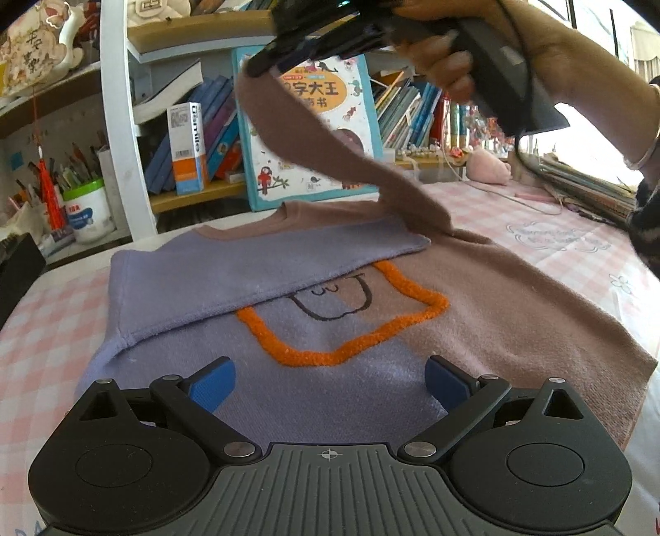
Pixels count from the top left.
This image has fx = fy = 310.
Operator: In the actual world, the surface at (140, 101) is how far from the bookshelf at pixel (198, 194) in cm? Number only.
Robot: 33.8
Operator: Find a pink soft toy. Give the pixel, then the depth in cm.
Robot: (487, 165), 57.0 centimetres
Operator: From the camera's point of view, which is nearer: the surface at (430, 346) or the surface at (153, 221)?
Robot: surface at (430, 346)
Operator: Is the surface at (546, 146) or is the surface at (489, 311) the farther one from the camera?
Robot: surface at (546, 146)
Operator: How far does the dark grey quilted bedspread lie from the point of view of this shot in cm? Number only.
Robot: no dark grey quilted bedspread in view
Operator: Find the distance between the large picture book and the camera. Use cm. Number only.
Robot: 45.6
